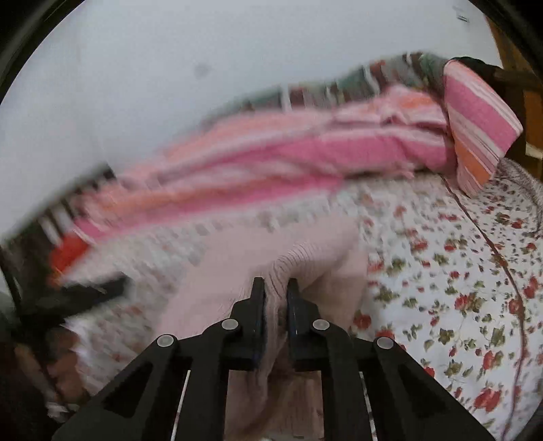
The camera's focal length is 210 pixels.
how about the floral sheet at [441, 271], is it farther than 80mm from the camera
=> yep
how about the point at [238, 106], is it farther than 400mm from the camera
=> yep
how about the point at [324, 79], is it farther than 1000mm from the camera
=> nope
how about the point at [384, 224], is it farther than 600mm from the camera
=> nope
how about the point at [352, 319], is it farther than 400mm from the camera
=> nope
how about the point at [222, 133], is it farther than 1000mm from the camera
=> nope
